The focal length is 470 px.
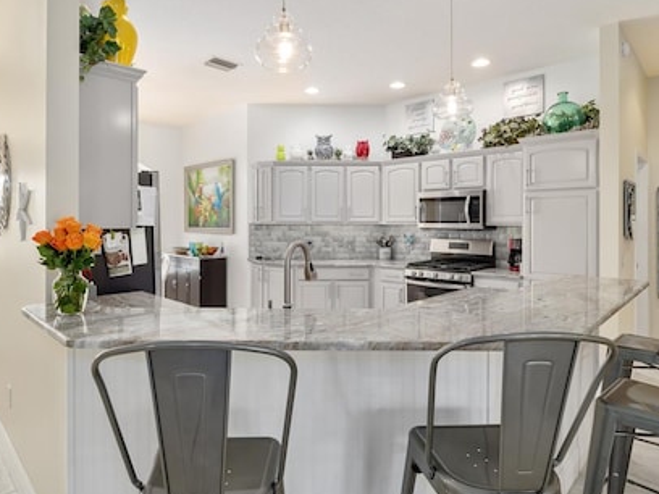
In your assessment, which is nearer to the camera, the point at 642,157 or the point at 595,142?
the point at 595,142

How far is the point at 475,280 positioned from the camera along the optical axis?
4626 mm

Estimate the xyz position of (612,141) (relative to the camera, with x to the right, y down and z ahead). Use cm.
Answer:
(215, -81, 361)

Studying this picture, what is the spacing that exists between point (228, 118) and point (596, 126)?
4.31m

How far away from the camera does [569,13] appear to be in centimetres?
339

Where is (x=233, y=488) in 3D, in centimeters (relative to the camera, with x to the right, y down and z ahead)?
(-24, 60, 118)

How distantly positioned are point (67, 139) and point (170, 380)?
4.57 feet

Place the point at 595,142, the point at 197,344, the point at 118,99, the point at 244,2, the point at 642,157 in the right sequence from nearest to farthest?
1. the point at 197,344
2. the point at 118,99
3. the point at 244,2
4. the point at 595,142
5. the point at 642,157

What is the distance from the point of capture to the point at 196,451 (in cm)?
107

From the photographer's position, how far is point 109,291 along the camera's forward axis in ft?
8.27

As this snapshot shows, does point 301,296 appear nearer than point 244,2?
No

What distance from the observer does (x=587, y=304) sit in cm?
210

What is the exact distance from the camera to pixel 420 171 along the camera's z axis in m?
5.33

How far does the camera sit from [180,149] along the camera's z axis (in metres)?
7.19

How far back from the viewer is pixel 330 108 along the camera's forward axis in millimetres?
6009

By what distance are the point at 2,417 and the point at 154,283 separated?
121cm

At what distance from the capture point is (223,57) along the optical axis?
4223 millimetres

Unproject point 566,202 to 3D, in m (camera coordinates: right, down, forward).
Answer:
(1.95, -0.37, 3.93)

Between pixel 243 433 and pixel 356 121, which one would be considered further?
pixel 356 121

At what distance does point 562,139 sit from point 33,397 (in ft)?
13.5

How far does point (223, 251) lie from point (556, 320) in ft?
17.1

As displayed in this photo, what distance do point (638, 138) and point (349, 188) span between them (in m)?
2.96

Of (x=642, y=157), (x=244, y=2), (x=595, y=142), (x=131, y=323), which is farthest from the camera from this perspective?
(x=642, y=157)
